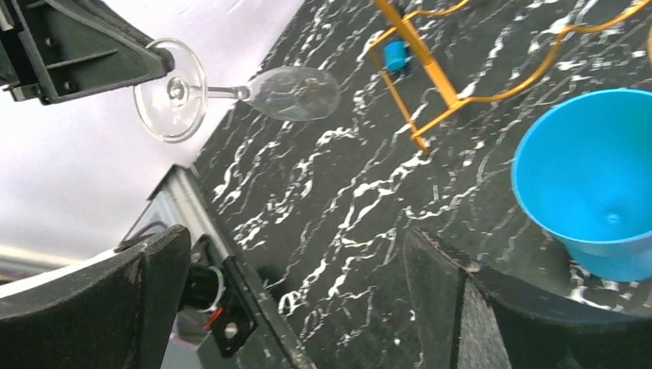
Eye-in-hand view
**Question:** Seen from the camera, which is farther off, pixel (427, 244) or pixel (517, 350)? Use a full sentence.
**Answer:** Of pixel (427, 244) and pixel (517, 350), the more remote from the camera is pixel (427, 244).

**Question:** What's the range from the camera to pixel (236, 218), in meters? Use a full sentence.
**Answer:** Relative to the camera, pixel (236, 218) sits at a depth of 0.631 metres.

**Question:** From this vantage point, how far off is pixel (3, 61), in meters? Use a full sentence.
**Answer:** The z-distance from the camera to pixel (3, 61) is 0.263 metres.

**Question:** Is pixel (4, 109) more remote from the camera than pixel (0, 61)?
**Answer:** Yes

**Question:** is pixel (257, 274) closer than 1 metre to the camera
**Answer:** Yes

